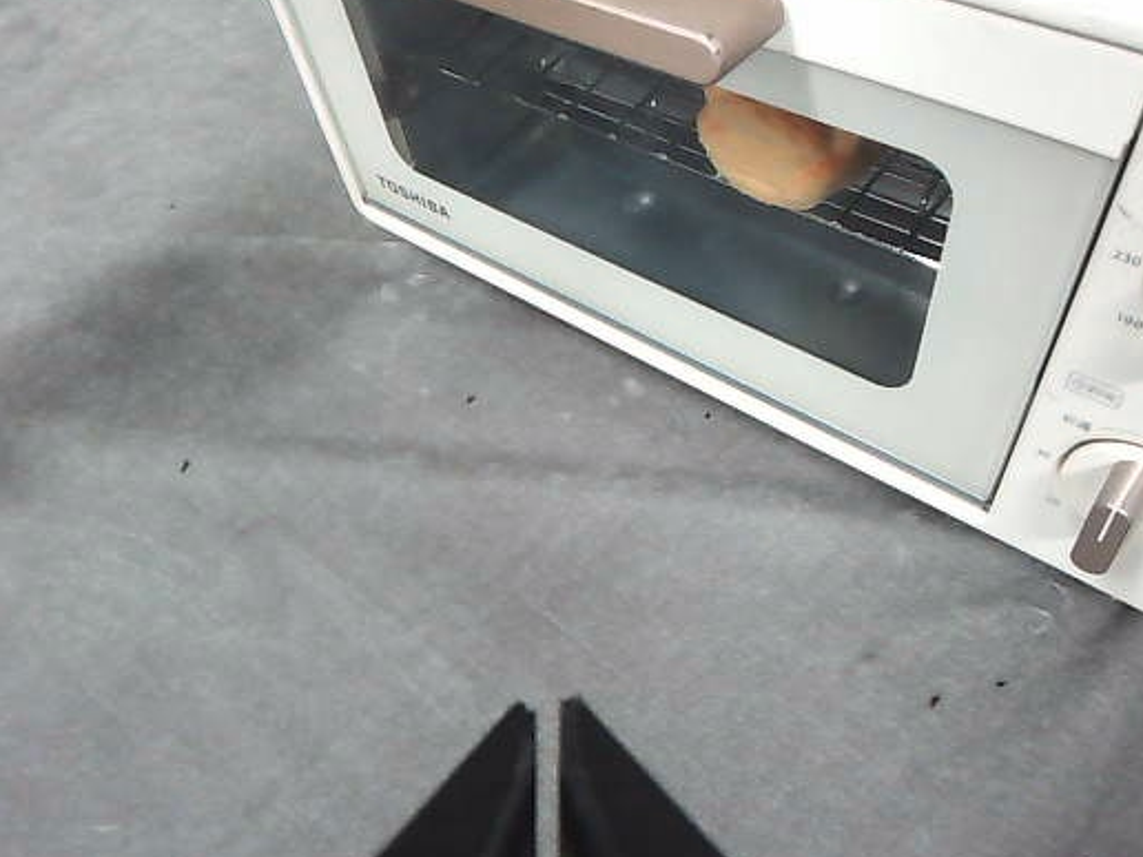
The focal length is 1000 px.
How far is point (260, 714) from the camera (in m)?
0.362
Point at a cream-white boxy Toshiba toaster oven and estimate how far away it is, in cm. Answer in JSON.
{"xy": [964, 333], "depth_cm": 27.1}
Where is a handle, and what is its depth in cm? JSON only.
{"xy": [681, 23], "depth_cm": 22.0}
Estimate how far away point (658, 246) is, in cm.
43.0
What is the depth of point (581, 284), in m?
0.397
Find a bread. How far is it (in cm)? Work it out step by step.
Position in the image: (763, 167)
Edges: (698, 130), (849, 181)
Span in the image = √((849 - 698)² + (181 - 130)²) = 159 px
Physical span ≈ 4.8 cm
Depth = focal length · physical span / span in the image = 1000 · 4.8 / 159 = 30.2 cm
